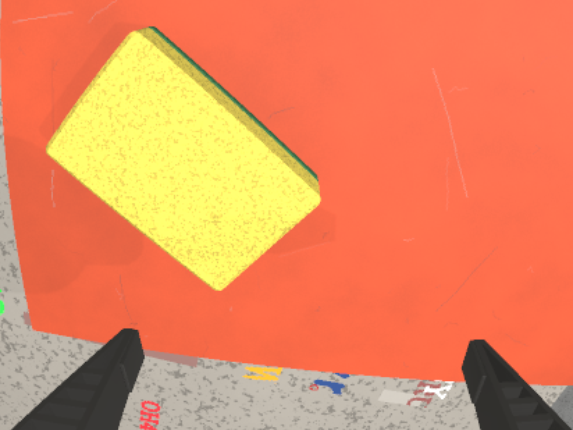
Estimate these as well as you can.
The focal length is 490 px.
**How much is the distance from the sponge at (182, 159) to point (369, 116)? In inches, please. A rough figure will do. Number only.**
3

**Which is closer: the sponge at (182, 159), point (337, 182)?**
sponge at (182, 159)

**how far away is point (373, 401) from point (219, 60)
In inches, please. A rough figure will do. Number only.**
8

